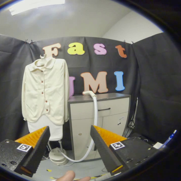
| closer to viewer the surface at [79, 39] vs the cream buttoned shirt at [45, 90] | the cream buttoned shirt at [45, 90] |
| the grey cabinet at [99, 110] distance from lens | 60 centimetres |
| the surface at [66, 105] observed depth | 58 centimetres |
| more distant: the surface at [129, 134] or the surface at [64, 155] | the surface at [129, 134] |
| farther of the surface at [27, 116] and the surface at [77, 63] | the surface at [77, 63] |
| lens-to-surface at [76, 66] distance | 96 centimetres |
